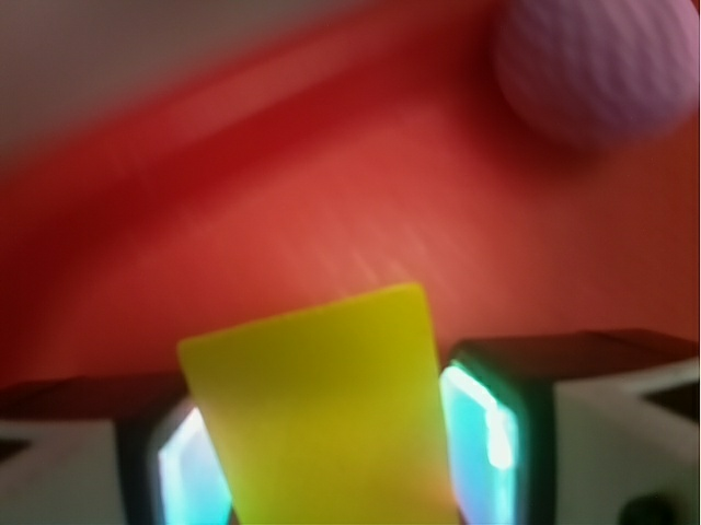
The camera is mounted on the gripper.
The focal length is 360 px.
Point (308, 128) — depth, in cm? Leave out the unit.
8.0
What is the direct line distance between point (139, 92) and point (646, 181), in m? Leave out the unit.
0.126
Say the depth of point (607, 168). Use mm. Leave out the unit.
86
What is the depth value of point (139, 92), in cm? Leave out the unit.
7.7
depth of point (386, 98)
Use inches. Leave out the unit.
3.2
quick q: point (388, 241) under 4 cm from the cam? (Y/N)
N
